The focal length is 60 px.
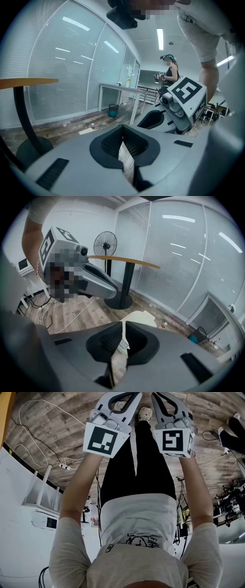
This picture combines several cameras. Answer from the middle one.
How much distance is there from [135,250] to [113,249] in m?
0.680

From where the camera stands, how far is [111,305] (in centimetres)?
96.9

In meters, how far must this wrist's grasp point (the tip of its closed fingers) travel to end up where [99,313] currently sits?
0.817

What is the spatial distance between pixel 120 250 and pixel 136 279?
959 mm

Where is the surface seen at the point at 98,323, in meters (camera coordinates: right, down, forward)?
(-0.326, 0.392, 0.675)

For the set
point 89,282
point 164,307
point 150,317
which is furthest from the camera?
point 164,307

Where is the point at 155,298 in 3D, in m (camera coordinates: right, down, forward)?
(0.729, 0.099, 1.208)

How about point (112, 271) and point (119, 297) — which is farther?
point (112, 271)

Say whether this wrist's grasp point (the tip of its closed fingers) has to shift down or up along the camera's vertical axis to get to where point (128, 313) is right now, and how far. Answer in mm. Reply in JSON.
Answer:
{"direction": "down", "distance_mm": 264}

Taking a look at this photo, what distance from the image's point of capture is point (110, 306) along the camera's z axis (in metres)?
0.938

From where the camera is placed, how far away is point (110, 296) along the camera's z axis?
0.358 ft

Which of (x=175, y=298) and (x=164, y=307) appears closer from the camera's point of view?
(x=175, y=298)

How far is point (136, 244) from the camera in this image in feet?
3.483

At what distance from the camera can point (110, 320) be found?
0.748m

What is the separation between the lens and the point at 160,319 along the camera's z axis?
85.3 centimetres

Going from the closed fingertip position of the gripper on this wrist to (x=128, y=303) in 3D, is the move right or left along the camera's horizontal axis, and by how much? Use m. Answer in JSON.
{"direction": "right", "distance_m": 0.089}

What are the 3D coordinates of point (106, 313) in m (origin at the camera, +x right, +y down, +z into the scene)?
(-0.255, 0.297, 0.829)

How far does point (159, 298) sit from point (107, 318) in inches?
43.41

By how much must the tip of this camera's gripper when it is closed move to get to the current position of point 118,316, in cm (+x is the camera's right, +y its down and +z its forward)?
(-7.5, 27.9, 72.0)

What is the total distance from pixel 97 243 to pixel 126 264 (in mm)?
1393

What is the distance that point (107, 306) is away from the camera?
945mm

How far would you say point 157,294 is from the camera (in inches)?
45.50

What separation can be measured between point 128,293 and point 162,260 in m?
0.946

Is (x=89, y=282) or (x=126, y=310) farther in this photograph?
(x=126, y=310)

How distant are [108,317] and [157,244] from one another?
1.524 metres

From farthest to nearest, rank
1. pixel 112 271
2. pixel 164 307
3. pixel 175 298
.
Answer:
pixel 112 271
pixel 164 307
pixel 175 298

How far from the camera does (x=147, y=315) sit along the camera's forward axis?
43.3cm
